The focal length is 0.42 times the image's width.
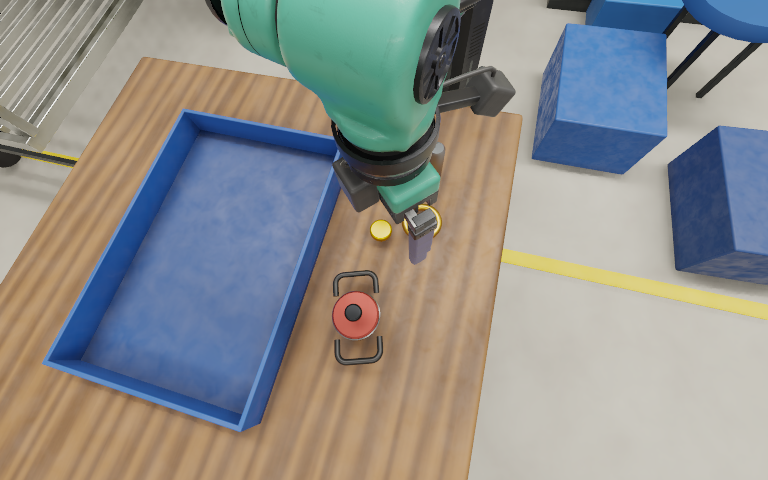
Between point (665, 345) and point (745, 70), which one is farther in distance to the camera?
point (745, 70)

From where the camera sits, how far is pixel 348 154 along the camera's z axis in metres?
0.206

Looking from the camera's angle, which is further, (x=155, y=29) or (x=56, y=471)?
(x=155, y=29)

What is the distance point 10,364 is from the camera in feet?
2.037

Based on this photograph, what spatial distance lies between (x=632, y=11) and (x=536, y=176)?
916mm

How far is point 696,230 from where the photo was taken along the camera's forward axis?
1271 millimetres

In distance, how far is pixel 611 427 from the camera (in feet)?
3.891

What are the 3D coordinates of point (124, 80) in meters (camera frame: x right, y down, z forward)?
(-1.473, -0.905, 1.911)

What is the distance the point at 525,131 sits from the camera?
1.613 m

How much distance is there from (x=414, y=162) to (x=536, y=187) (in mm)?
1477

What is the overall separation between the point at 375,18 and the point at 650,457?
5.251ft

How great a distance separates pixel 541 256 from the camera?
1406mm

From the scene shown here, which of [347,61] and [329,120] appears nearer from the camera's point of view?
[347,61]

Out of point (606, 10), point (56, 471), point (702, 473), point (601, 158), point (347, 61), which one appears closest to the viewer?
point (347, 61)

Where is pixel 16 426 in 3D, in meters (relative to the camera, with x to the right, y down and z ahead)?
(-0.638, 0.324, 0.584)

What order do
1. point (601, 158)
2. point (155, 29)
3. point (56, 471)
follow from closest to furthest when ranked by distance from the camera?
point (56, 471), point (601, 158), point (155, 29)

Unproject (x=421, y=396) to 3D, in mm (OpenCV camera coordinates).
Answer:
(62, 258, 555)

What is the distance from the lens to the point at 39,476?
55.5 centimetres

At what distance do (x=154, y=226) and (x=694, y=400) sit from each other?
1.754 meters

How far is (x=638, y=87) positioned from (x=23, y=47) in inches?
99.31

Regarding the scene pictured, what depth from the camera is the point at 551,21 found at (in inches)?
72.11

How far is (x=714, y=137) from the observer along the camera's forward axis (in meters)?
1.259

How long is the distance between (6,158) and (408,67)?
252.5 cm
